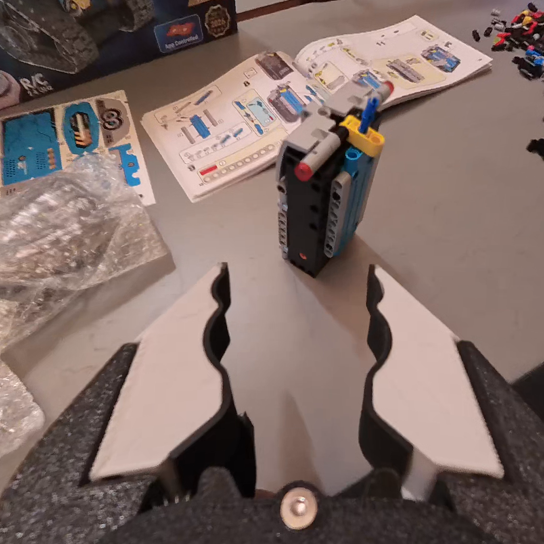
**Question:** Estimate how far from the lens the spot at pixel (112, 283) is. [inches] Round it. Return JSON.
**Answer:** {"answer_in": 10}

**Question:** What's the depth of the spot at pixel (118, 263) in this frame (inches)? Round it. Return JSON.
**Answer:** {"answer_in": 10}

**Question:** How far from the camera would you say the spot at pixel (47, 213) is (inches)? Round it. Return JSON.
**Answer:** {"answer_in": 9}

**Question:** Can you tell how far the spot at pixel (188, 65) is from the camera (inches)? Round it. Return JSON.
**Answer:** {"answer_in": 16}

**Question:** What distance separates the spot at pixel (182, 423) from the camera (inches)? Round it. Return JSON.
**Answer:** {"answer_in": 3}

